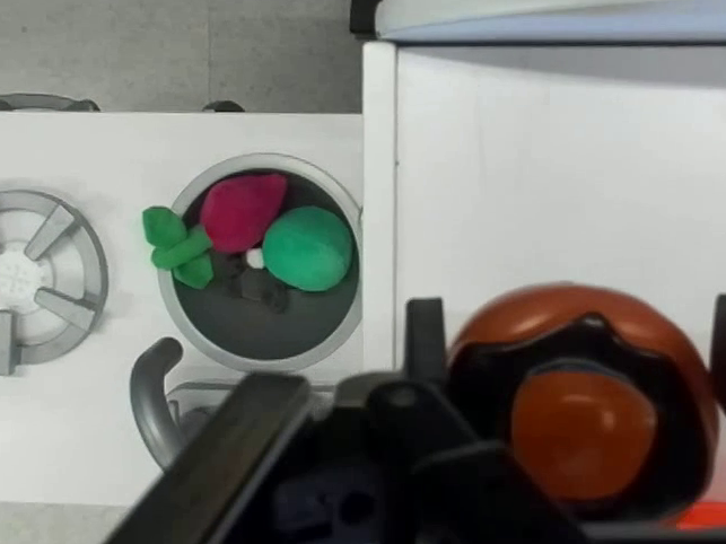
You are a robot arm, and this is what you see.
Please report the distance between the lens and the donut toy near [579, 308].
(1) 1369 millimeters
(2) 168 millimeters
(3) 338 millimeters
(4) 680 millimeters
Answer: 2
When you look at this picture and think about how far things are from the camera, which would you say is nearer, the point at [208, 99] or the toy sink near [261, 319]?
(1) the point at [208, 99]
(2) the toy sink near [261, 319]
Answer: 2
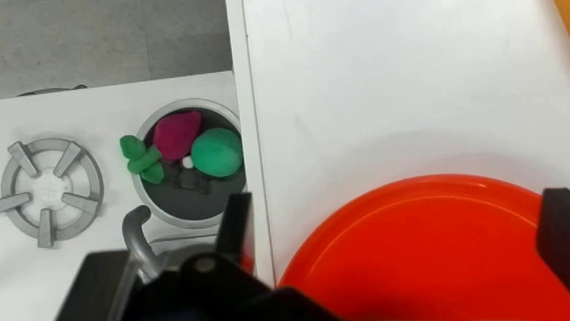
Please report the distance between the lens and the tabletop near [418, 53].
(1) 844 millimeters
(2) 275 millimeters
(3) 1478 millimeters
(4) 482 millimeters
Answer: 2
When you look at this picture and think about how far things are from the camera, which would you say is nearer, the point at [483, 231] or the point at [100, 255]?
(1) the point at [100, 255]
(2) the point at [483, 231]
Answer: 1
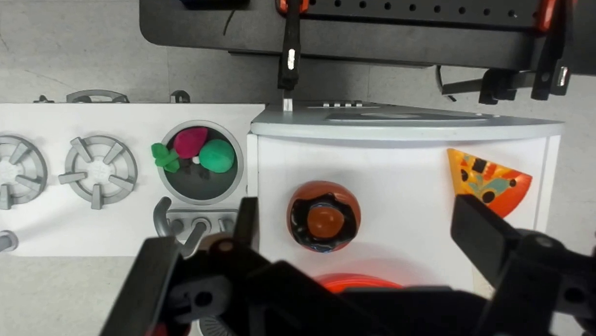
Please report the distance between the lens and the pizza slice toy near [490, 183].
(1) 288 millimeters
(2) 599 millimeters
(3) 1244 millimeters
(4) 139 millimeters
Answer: 1
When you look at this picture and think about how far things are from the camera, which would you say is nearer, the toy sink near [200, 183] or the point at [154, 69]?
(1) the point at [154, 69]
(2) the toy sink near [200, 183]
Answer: 2
